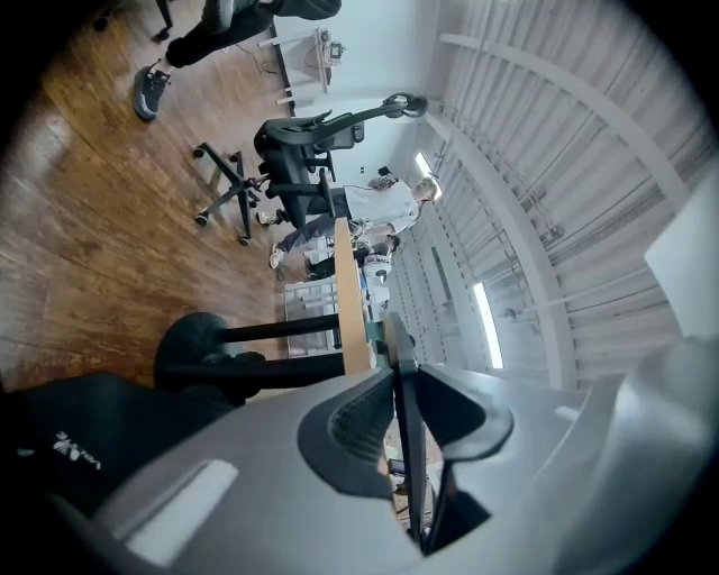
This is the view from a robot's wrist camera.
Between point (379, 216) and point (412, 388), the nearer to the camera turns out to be point (412, 388).
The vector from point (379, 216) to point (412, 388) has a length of 1.486 m.
